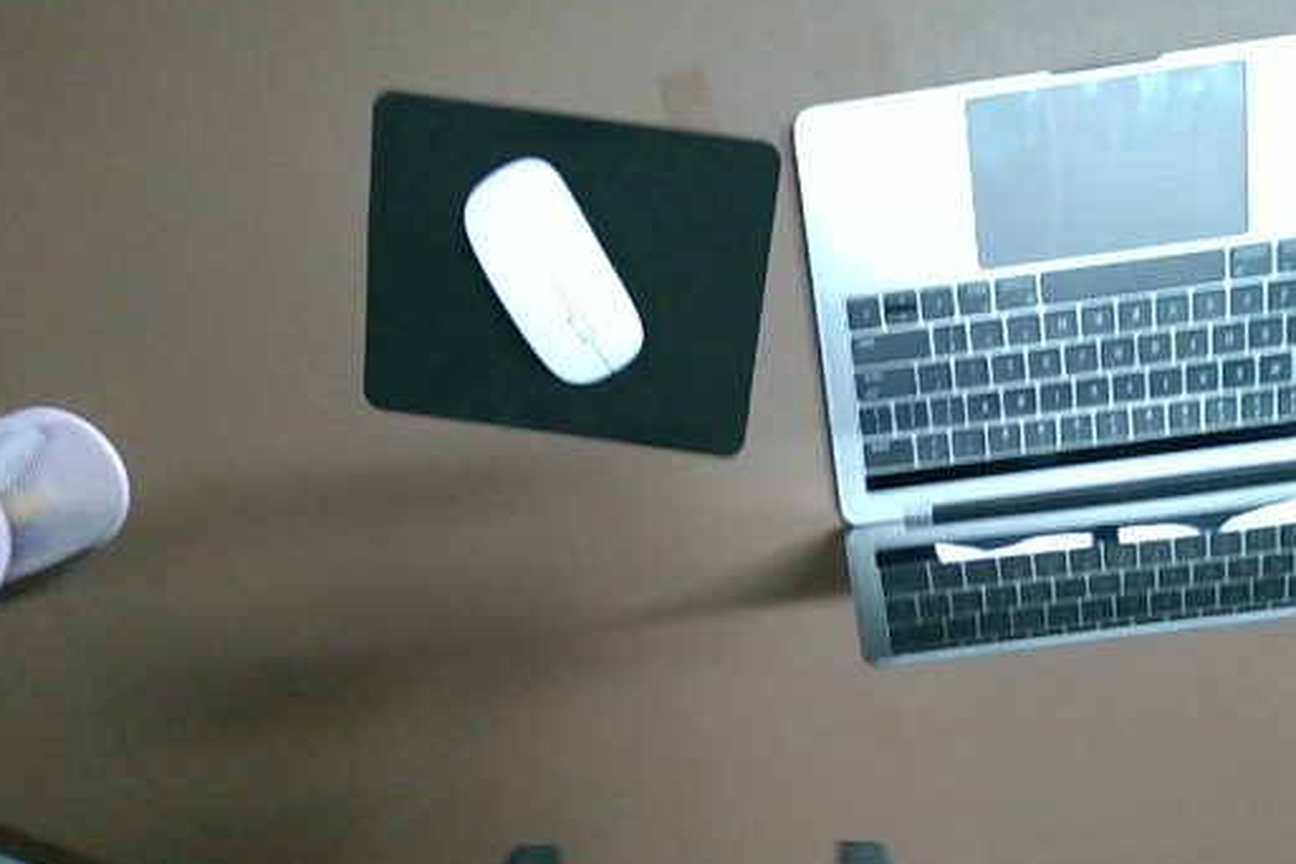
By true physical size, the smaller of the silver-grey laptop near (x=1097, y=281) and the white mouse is the white mouse.
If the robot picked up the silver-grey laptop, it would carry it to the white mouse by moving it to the left in the frame.
